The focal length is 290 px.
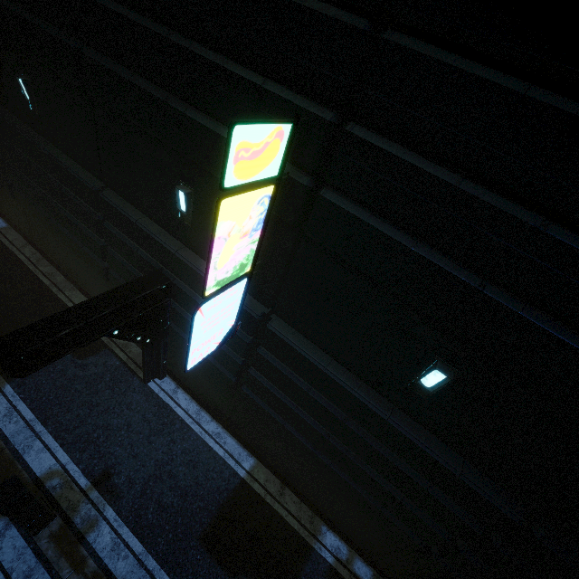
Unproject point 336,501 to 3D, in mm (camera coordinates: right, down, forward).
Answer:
(1383, 6177, 8430)

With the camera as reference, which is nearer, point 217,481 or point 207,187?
point 207,187

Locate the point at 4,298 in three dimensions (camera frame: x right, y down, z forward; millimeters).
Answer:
(-10945, 330, 11102)

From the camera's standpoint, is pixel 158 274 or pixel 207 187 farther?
pixel 158 274

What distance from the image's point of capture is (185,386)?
10.8 meters

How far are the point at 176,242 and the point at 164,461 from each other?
267 inches

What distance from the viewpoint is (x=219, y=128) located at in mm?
4918

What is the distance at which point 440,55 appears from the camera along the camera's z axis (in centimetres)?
301

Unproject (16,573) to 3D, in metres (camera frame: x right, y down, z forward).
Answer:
(-6.22, 6.46, 6.60)

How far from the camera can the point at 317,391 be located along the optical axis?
6.40m

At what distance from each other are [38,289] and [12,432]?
5805mm

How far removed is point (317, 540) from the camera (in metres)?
8.73

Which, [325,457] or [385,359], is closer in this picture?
[385,359]

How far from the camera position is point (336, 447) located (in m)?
6.91

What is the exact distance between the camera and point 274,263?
5.77 metres

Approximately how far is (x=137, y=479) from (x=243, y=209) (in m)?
8.83

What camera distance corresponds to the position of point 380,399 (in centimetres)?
584

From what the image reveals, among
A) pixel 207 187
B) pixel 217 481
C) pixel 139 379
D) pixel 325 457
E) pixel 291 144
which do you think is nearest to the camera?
pixel 291 144

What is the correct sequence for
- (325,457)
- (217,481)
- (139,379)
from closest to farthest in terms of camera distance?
(325,457) → (217,481) → (139,379)

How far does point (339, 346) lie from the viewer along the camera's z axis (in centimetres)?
576

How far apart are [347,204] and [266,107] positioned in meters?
1.85

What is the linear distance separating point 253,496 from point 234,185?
946 centimetres

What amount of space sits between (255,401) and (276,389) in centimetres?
107
